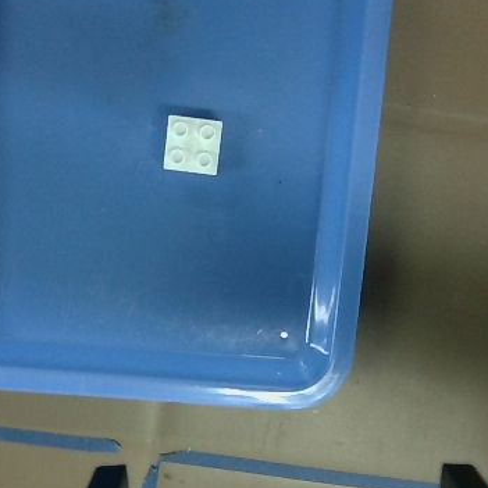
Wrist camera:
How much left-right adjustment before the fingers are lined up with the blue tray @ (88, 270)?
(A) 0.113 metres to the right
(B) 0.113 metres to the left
(B)
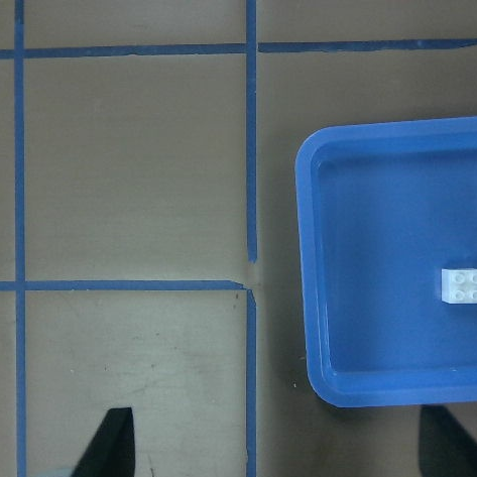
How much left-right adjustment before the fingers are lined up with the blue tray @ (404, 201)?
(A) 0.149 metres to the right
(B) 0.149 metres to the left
(A)
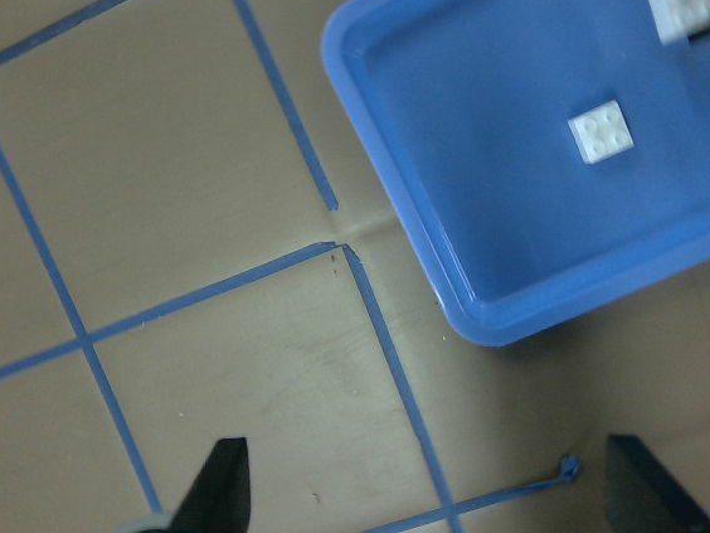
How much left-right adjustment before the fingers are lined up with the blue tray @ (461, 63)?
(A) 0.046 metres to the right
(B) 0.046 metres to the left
(A)
